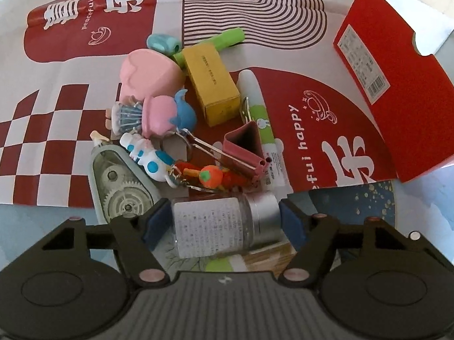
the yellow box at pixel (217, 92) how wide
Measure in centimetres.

My estimate is 3.2 cm.

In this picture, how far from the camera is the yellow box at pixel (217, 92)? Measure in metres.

Around 0.196 m.

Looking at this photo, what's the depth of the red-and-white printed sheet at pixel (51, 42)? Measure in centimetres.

24.9 cm from the camera.

